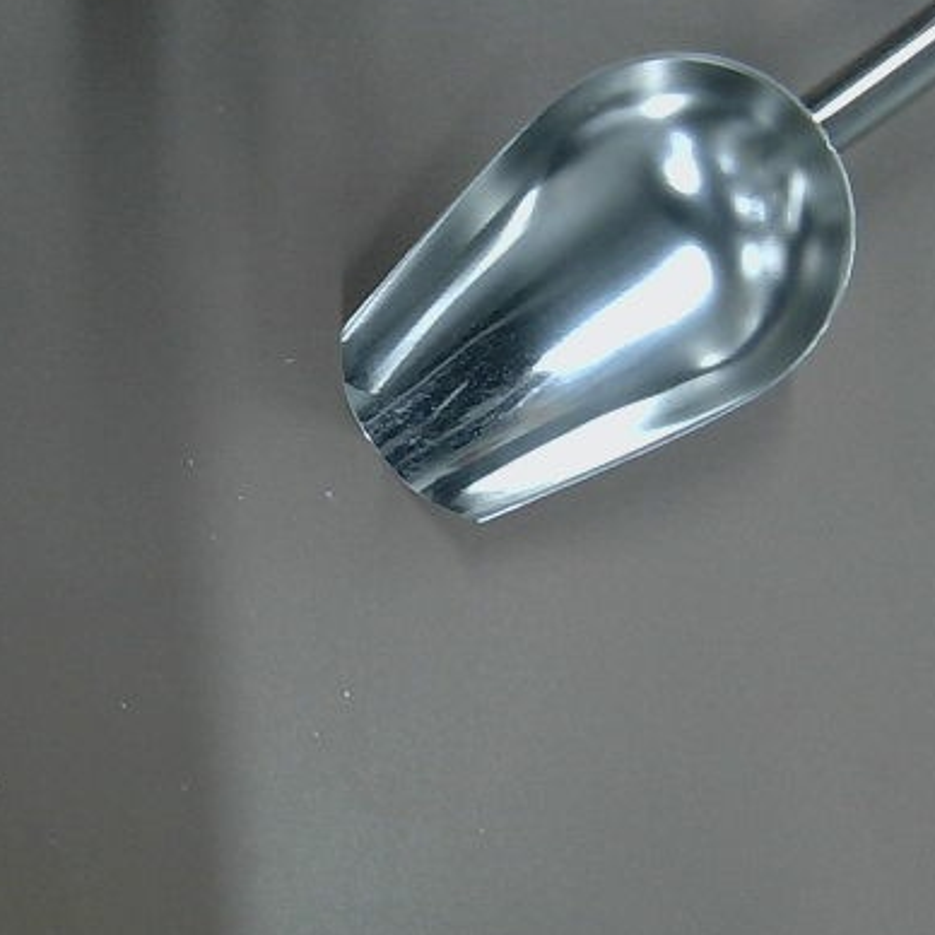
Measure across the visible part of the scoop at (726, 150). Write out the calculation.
True size ≈ 8.0 cm
Endpoints: (644, 59), (847, 284)
Size in the image = √((847 - 644)² + (284 - 59)²) = 303 px
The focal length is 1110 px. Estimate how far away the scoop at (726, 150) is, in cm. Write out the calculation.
Distance = focal length · true size / size in the image = 1110 · 8.0 / 303 = 29.3 cm
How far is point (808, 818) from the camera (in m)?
0.352
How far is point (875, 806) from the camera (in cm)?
35.1
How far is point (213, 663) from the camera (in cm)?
34.9
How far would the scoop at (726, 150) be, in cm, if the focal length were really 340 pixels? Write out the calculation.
Distance = focal length · true size / size in the image = 340 · 8.0 / 303 = 9.0 cm
